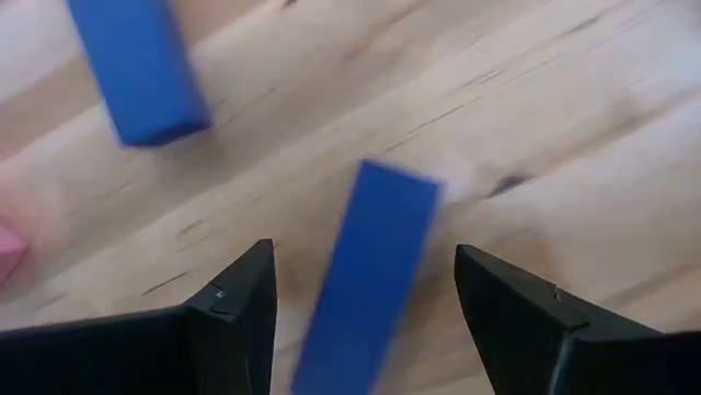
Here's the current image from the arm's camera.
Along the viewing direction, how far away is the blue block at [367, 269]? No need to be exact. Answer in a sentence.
The camera is 4 in from the blue block at [367, 269].
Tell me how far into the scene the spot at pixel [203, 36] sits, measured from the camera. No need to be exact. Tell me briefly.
Roughly 5 in from the viewpoint.
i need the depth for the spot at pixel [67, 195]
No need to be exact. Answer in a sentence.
It's about 5 in away.
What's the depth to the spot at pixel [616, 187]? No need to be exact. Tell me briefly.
4 in or so.
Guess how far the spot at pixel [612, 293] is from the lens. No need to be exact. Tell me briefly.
Roughly 4 in from the viewpoint.
